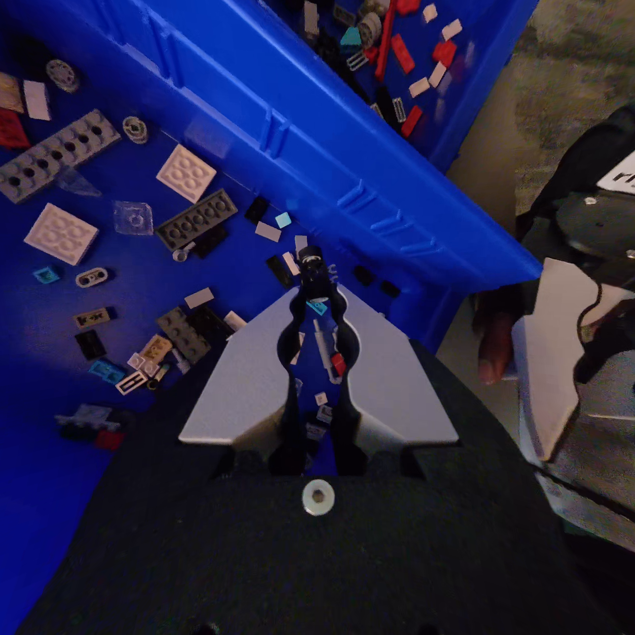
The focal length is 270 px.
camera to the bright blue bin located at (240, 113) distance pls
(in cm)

It's 11.5 centimeters away.

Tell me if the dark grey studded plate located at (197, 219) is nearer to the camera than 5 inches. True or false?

False

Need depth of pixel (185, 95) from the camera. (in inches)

That's 4.7 inches.

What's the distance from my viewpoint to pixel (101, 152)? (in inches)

5.8 inches from the camera.

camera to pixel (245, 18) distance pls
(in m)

Somewhere near 0.078 meters.

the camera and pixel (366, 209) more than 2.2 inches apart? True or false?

True

